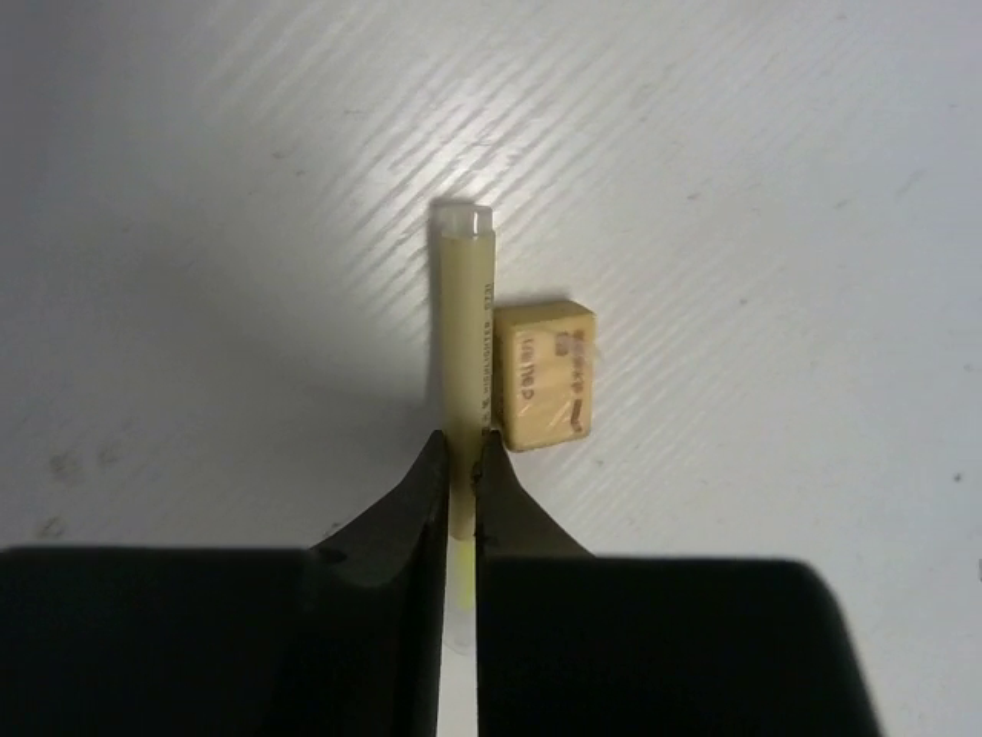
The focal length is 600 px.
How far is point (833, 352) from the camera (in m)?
0.173
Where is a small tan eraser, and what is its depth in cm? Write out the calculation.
Pixel: (543, 341)
Endpoints: (544, 304), (544, 446)
Span in the image = 446 - 304 = 142 px
Physical span: about 3.2 cm
Depth = focal length * physical span / span in the image = 600 * 3.2 / 142 = 13.5 cm
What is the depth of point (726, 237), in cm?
14.7
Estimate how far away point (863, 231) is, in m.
0.160
